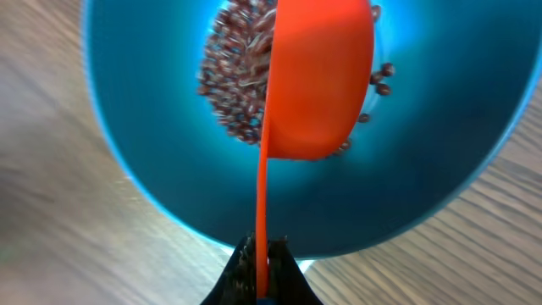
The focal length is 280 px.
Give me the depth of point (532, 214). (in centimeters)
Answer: Approx. 16.9 cm
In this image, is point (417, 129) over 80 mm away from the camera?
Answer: Yes
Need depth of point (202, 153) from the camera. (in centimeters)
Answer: Approx. 15.7 cm
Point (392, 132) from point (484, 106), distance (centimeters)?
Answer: Approx. 4.8 cm
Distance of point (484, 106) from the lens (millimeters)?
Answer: Approx. 91 mm
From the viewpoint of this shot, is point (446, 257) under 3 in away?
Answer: No
